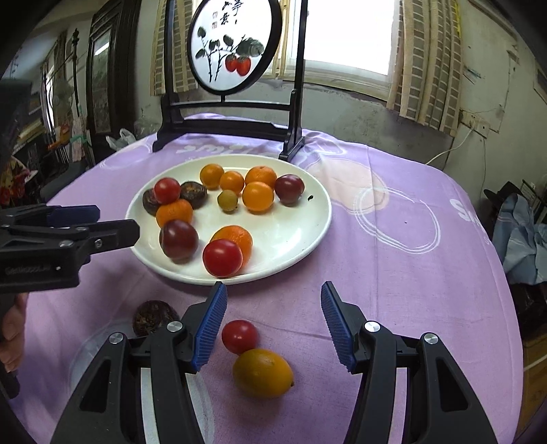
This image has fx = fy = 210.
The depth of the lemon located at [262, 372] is 112 millimetres.
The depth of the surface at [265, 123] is 406 millimetres.
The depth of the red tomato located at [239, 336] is 138 millimetres.
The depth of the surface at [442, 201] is 308 millimetres.
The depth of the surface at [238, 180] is 276 millimetres.
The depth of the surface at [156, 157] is 398 millimetres.
